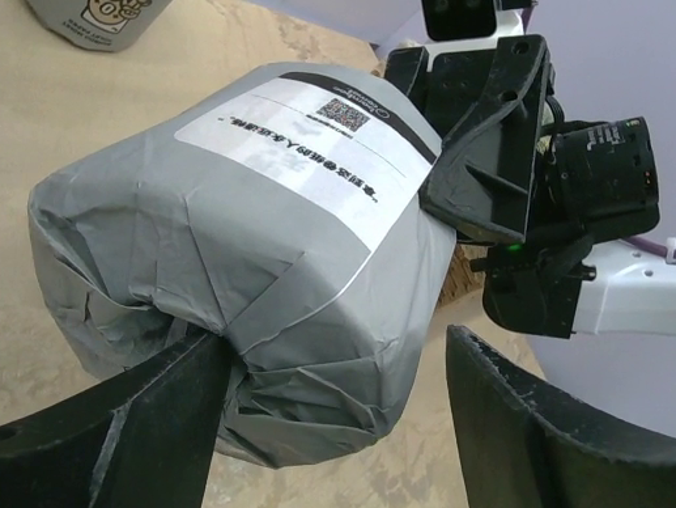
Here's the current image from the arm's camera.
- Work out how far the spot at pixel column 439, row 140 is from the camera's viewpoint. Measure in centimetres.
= 19.2
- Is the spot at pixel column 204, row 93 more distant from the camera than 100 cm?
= nope
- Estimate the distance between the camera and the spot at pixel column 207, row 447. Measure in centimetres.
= 12.5
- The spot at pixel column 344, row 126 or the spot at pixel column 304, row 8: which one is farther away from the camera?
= spot at pixel column 304, row 8
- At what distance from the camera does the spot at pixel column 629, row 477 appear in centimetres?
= 4.7
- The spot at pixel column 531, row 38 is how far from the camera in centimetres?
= 23.8
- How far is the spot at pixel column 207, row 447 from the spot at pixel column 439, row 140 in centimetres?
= 13.3
